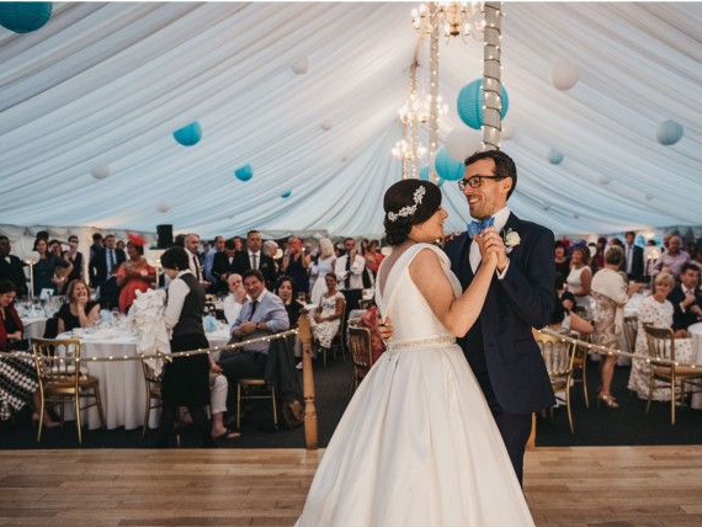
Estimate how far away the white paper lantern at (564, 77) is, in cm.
583.8
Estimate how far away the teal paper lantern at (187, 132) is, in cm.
698.0
